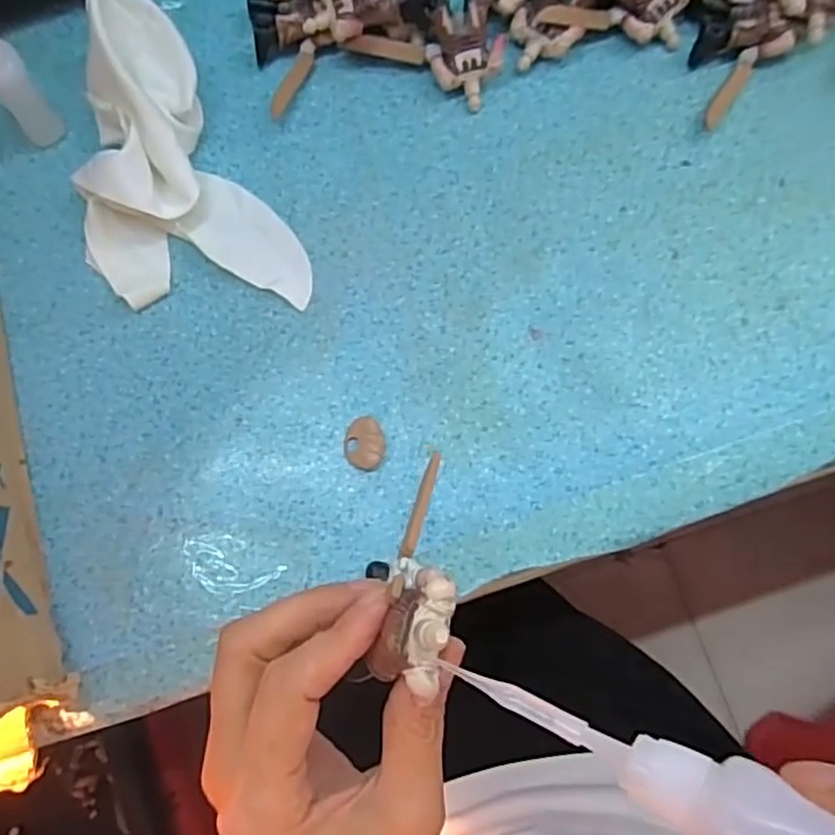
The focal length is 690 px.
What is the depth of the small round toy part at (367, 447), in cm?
32.8
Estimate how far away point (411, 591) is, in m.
0.199
